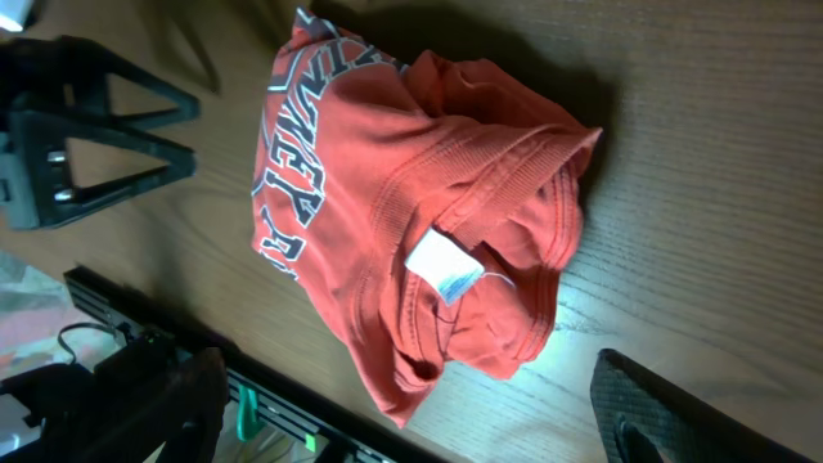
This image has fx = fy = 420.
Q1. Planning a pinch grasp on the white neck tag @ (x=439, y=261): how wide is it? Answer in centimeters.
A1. 3.5 cm

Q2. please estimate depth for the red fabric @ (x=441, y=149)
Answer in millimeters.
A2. 185 mm

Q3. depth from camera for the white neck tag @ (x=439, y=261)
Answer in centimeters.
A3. 21.2 cm

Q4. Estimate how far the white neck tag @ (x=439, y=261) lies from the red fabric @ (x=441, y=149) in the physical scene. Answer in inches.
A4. 2.3 in

